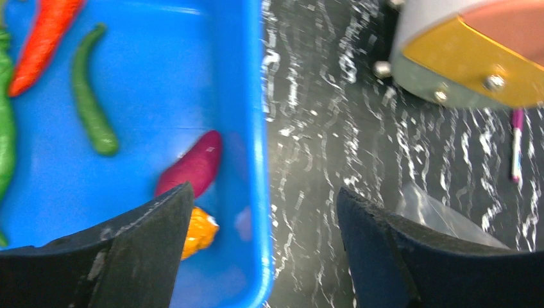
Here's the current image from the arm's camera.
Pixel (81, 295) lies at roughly six centimetres from the camera.
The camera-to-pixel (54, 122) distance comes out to thirty-two centimetres.
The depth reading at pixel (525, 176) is fifty-four centimetres.
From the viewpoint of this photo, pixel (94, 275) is seven centimetres away.
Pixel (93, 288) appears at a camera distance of seven centimetres.
